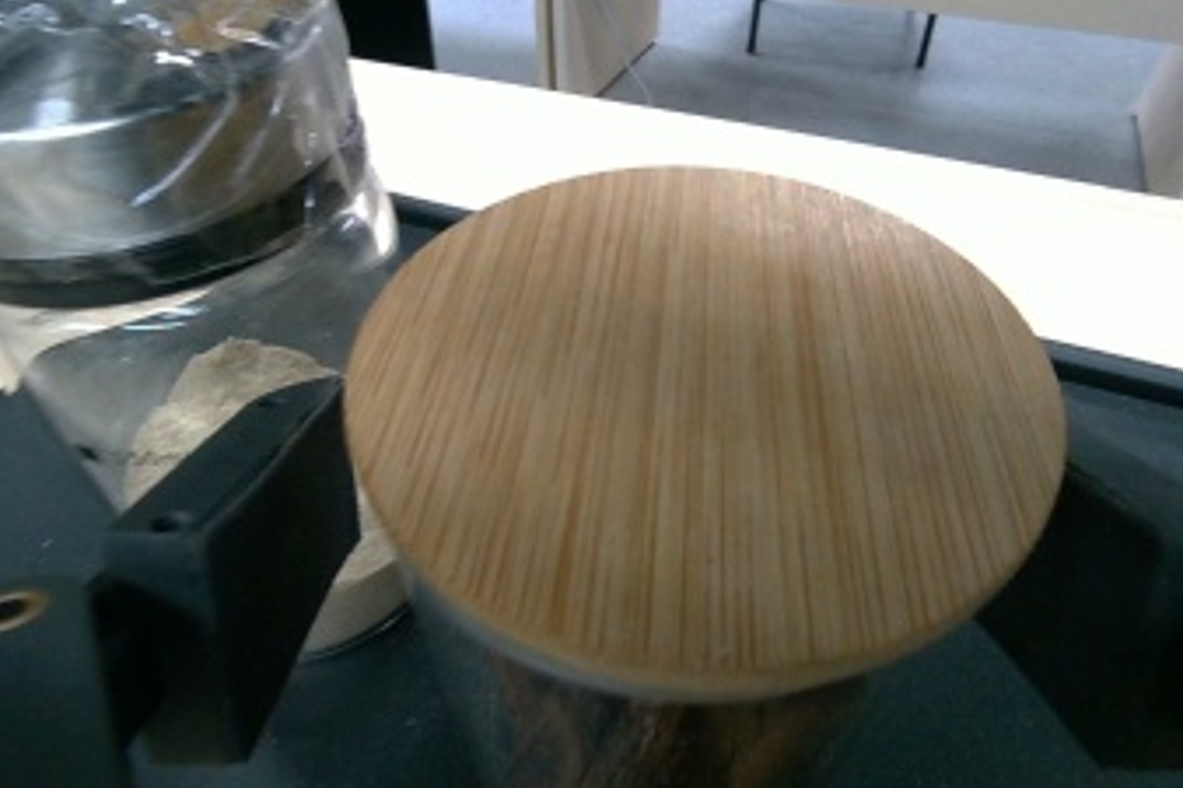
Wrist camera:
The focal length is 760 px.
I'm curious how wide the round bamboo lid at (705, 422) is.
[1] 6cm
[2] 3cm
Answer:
[1]
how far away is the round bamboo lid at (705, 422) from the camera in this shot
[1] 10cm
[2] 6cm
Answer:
[2]
